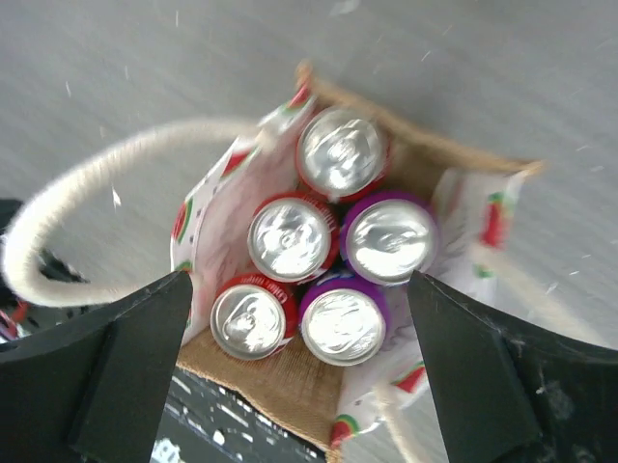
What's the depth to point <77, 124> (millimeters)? 392 mm
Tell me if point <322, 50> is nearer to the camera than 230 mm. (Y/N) N
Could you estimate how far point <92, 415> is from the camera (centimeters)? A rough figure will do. 8 cm
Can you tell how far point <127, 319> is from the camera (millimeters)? 99 mm
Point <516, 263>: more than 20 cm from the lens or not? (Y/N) Y
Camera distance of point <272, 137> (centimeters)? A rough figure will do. 23 cm
